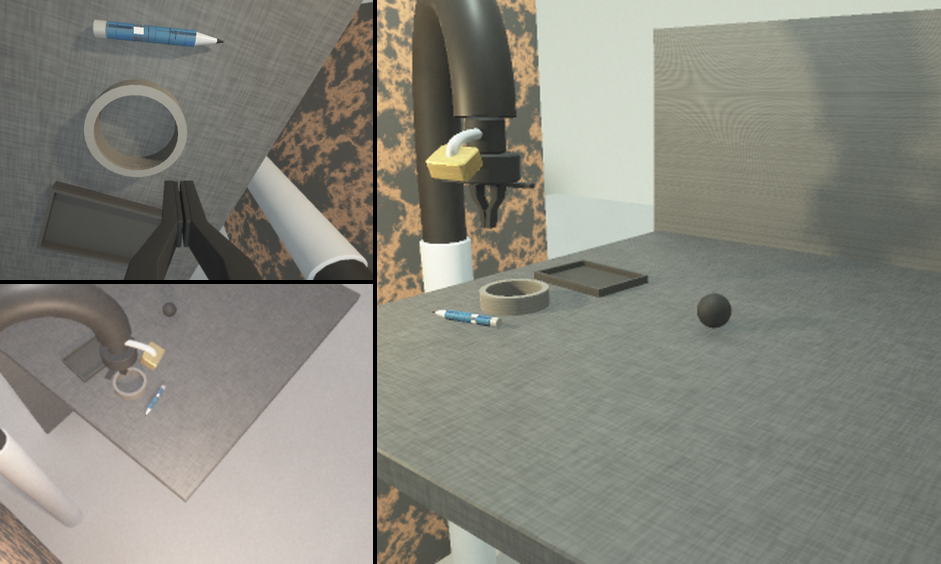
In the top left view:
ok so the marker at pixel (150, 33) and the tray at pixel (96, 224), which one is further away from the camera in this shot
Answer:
tray
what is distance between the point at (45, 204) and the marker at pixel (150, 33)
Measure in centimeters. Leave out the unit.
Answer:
22.7
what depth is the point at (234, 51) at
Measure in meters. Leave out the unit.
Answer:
0.181
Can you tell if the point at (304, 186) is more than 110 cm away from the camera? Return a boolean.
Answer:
false
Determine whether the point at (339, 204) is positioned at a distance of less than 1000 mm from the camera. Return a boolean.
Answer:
true
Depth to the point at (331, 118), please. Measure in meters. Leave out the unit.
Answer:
0.591
